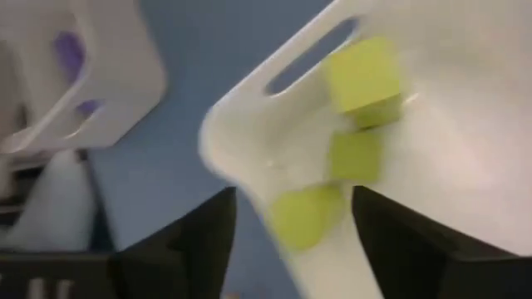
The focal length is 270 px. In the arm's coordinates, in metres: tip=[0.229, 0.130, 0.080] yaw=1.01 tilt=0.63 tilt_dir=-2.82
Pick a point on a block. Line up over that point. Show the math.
Block: at (355, 148)
Where the gripper would land: (315, 189)
Gap right in the image ~ 0.011 m
Gap up in the image ~ 0.021 m
Image right, in the arm's axes = (cos(yaw), sin(yaw)) = (cos(1.01), sin(1.01)) = (0.532, 0.847)
Image up, in the arm's axes = (-sin(yaw), cos(yaw)) = (-0.847, 0.532)
Move = gap right * image right + gap up * image up = 0.011 * (0.532, 0.847) + 0.021 * (-0.847, 0.532) = (-0.012, 0.020) m
Goal = tip + move = (0.229, 0.130) + (-0.012, 0.020) = (0.217, 0.150) m
Length of the move = sqrt((-0.012)**2 + 0.020**2) = 0.023 m
Already lined up (within 0.02 m)? 0.023 >= 0.02, so no
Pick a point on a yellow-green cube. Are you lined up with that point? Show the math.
Yellow-green cube: at (361, 69)
Where the gripper would land: (315, 189)
Gap right in the image ~ 0.023 m
Gap up in the image ~ 0.056 m
Image right, in the arm's axes = (cos(yaw), sin(yaw)) = (cos(1.01), sin(1.01)) = (0.532, 0.847)
Image up, in the arm's axes = (-sin(yaw), cos(yaw)) = (-0.847, 0.532)
Move = gap right * image right + gap up * image up = 0.023 * (0.532, 0.847) + 0.056 * (-0.847, 0.532) = (-0.035, 0.049) m
Goal = tip + move = (0.229, 0.130) + (-0.035, 0.049) = (0.194, 0.179) m
Length of the move = sqrt((-0.035)**2 + 0.049**2) = 0.060 m
Lined up (within 0.02 m)? 0.060 >= 0.02, so no
